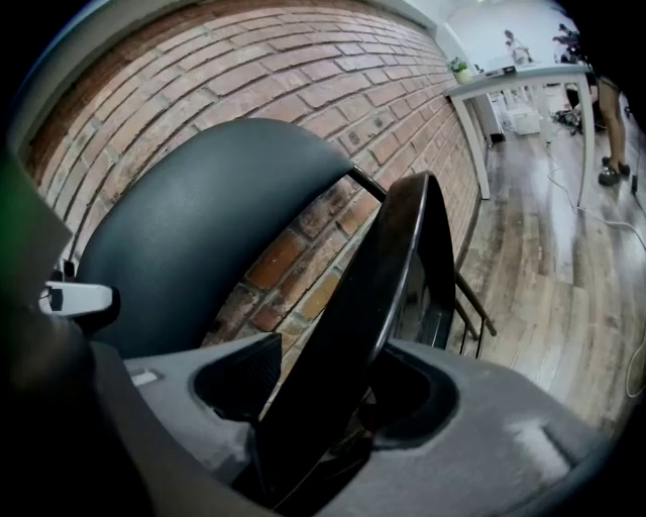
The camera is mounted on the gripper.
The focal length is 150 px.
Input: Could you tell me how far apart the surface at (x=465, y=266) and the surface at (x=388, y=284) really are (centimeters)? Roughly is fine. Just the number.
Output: 90
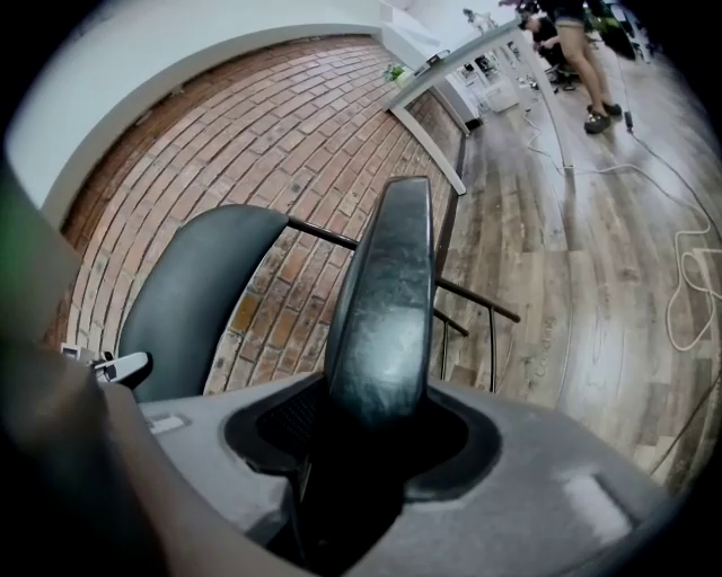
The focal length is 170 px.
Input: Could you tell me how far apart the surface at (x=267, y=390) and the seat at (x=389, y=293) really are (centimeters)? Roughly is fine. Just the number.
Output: 9
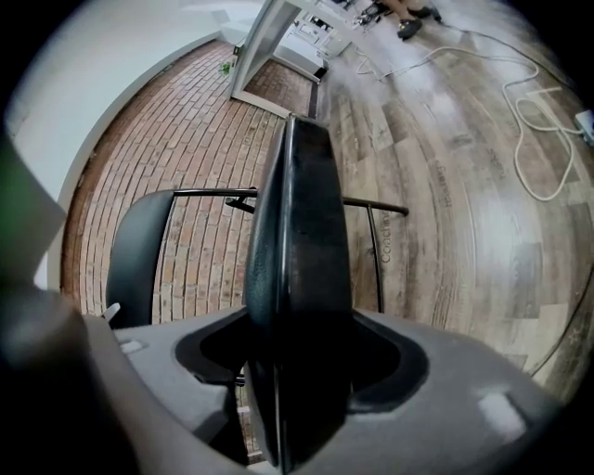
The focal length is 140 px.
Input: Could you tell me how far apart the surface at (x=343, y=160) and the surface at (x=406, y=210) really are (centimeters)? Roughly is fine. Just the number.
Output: 48
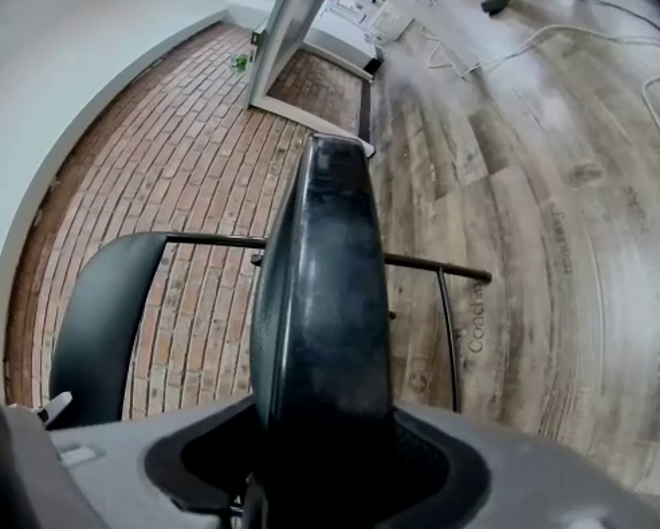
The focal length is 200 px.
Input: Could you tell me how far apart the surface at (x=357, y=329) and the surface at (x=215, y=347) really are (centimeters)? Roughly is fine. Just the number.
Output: 69
